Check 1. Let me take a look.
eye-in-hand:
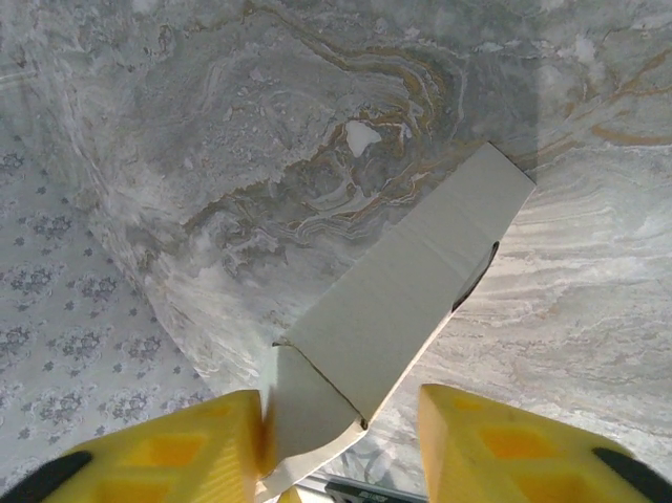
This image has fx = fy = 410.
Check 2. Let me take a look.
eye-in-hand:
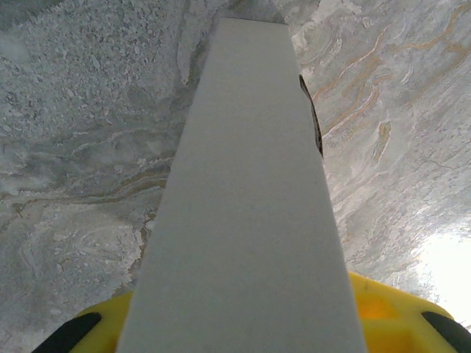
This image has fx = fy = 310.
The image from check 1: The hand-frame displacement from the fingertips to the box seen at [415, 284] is 21 millimeters to the right, 14 millimeters up and 32 millimeters forward.
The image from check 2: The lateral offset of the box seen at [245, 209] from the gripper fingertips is 4 millimeters to the left.
